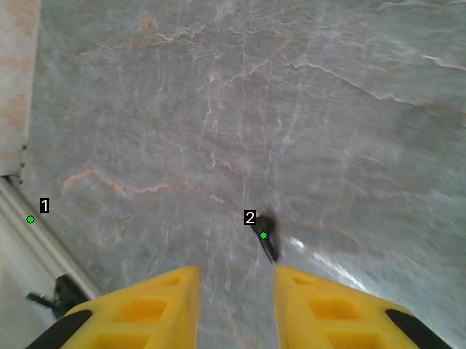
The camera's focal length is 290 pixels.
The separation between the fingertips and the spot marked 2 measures ninety-one millimetres.
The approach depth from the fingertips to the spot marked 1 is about two hundred sixty millimetres.
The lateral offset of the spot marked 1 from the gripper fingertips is two hundred ninety-one millimetres left.
